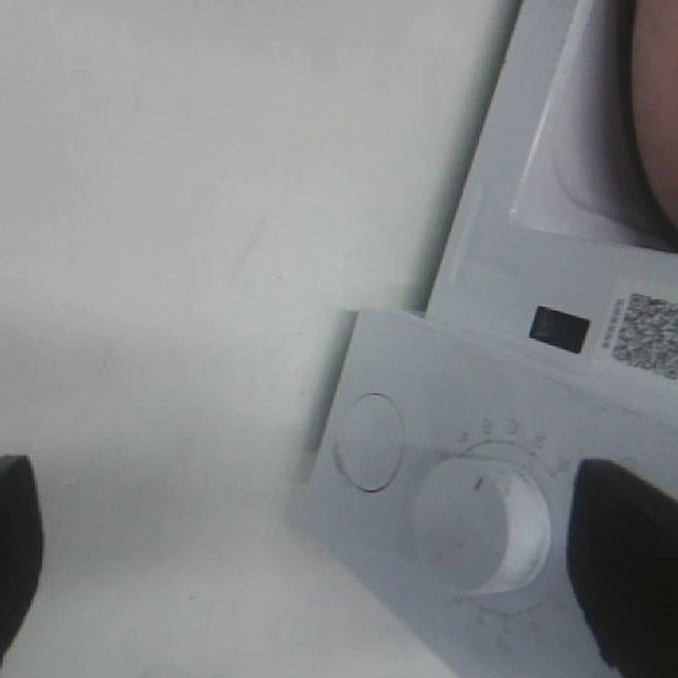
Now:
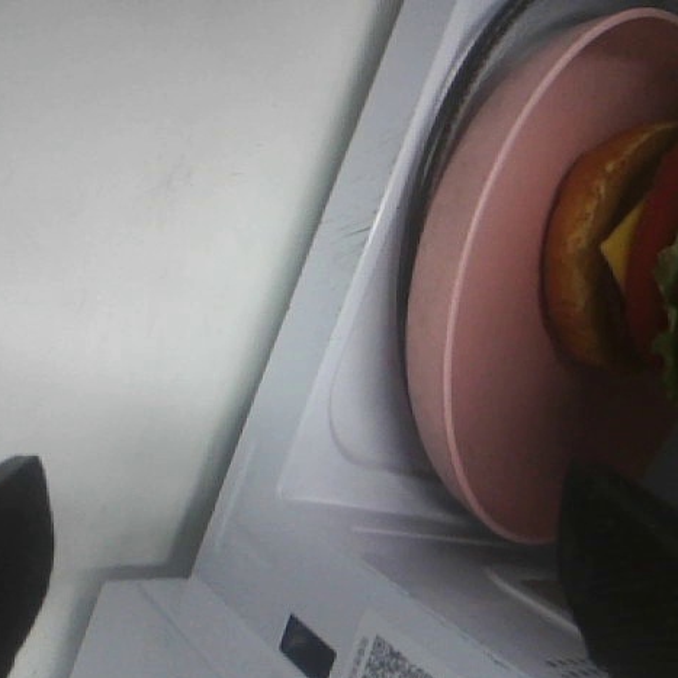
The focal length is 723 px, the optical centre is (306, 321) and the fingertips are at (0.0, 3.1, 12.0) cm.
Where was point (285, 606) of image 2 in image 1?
[531, 302]
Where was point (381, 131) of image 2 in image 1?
out of view
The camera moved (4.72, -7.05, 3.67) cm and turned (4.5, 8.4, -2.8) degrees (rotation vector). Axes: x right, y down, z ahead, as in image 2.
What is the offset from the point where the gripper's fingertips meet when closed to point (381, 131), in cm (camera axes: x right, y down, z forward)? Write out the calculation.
Same point in image 1: out of view, so can't triangulate
Depth by eye ≈ 26.0 cm
Right of the camera = (x - centre x) × depth / focal length = (381 - 306) × 26.0 / 723 = 2.7 cm
Down from the camera = (y - centre y) × depth / focal length = (131 - 321) × 26.0 / 723 = -6.8 cm
From the fingertips = (right, down, depth) - fingertips = (2.7, -6.8, 26.0) - (0.0, 3.1, 12.0) = (2.7, -9.9, 14.0) cm
Between the fingers? no
